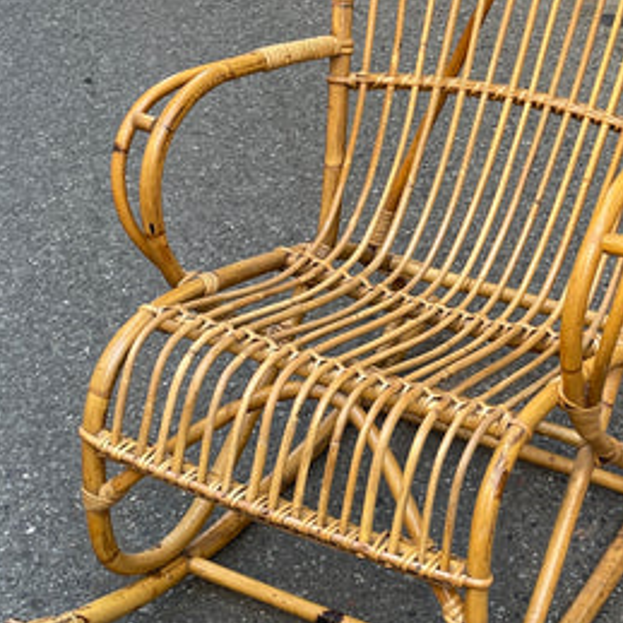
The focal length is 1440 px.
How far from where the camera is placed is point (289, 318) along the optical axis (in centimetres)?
233

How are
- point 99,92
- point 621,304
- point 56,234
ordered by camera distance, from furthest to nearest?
point 99,92 → point 56,234 → point 621,304

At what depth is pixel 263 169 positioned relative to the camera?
3.65 m

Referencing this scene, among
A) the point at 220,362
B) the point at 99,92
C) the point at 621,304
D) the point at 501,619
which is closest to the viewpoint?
the point at 621,304

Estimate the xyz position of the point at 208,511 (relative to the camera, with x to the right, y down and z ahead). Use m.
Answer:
(-0.17, 0.33, 2.46)

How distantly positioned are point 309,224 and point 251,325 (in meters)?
1.16

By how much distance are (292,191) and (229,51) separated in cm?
85

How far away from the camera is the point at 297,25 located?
4366mm

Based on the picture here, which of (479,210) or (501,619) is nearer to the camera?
(501,619)

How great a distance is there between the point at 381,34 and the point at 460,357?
221cm

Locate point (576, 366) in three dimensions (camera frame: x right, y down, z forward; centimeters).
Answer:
(36, 8, 193)

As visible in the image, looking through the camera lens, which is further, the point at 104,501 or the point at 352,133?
the point at 352,133

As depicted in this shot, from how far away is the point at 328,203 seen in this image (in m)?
2.69

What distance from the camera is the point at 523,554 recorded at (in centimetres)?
248

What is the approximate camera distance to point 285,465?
205 centimetres

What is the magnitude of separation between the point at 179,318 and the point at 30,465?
2.18 feet

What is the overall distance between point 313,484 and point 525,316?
59 centimetres

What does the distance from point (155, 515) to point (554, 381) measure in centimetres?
85

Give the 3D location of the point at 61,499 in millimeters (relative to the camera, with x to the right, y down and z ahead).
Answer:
(-446, 336, 2680)

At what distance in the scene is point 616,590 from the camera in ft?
7.84

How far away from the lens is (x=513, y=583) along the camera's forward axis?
243 centimetres

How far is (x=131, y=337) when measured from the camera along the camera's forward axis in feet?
7.08

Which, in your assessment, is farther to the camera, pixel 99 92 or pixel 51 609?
pixel 99 92
